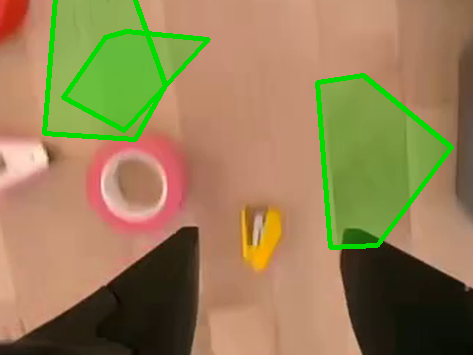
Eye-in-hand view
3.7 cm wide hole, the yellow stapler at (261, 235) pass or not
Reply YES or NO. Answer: YES
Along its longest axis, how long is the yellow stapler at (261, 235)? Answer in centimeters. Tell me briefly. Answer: Somewhere around 4 cm.
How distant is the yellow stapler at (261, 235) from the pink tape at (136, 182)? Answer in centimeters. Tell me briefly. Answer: roughly 9 cm
